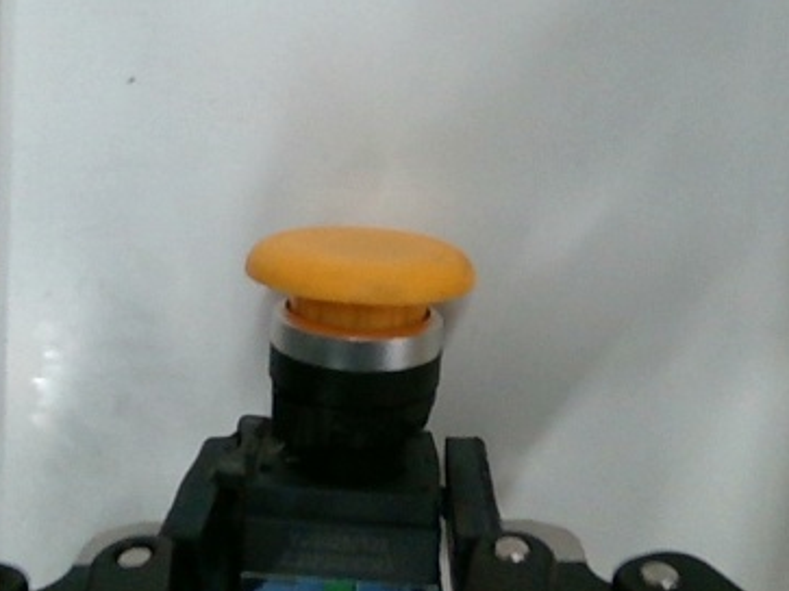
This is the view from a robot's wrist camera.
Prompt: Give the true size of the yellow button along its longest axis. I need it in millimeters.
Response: approx. 39 millimeters

